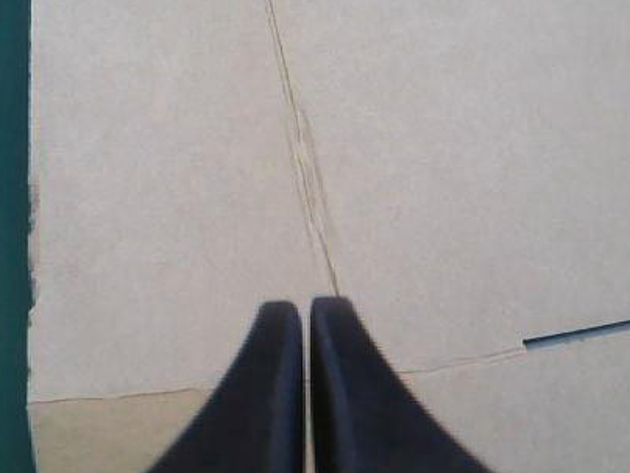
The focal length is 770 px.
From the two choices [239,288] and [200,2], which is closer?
[239,288]

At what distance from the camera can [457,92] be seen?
313 mm

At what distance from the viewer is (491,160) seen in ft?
0.978

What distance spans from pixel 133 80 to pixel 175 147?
0.040 m

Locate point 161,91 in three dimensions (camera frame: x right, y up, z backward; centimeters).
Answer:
(-6.4, 6.1, -31.8)

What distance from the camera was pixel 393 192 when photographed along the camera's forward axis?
293mm

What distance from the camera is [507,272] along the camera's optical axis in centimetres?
27.8

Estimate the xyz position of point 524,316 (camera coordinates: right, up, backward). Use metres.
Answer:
(0.072, -0.027, -0.271)

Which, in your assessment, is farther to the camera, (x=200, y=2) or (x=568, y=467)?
(x=200, y=2)

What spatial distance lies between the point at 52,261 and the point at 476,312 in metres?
0.151

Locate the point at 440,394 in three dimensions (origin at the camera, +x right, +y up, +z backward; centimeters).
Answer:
(4.1, -5.1, -26.0)

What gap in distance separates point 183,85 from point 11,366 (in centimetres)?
12.8

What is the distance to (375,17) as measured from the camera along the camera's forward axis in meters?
0.332

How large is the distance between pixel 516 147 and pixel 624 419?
0.104 metres

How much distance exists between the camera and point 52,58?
324mm

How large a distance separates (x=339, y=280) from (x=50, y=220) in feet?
0.357

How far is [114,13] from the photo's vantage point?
337mm

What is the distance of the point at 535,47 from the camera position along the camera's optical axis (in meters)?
0.322

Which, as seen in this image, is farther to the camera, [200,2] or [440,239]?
[200,2]

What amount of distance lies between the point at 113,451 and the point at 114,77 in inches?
6.03

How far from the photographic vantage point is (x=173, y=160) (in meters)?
0.302
